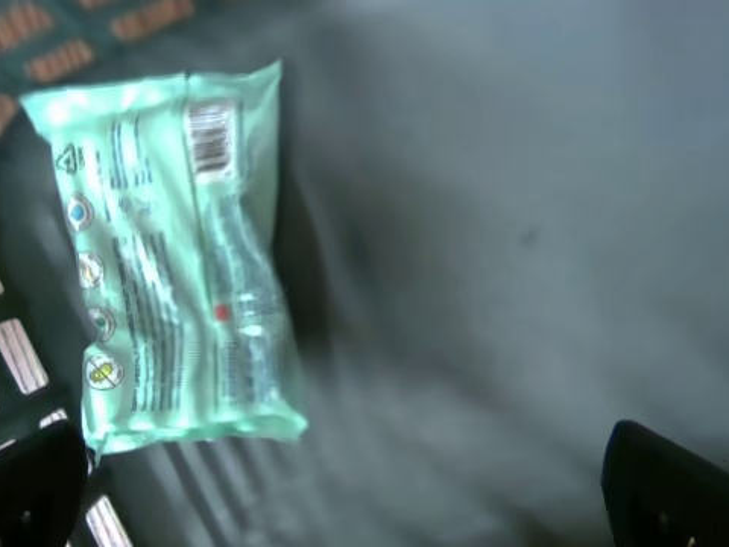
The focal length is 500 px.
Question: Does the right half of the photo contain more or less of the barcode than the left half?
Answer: less

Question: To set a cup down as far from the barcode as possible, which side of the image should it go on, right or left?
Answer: right

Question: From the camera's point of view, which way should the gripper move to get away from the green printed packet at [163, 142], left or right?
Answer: right

